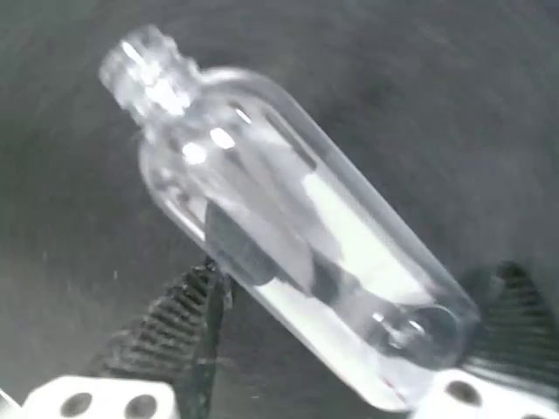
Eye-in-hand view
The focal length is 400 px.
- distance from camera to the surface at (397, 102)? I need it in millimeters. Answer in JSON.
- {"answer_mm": 107}
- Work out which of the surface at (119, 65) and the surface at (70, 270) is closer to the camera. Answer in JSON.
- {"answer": "surface at (119, 65)"}
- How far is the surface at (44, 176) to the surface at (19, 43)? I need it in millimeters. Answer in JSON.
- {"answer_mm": 40}
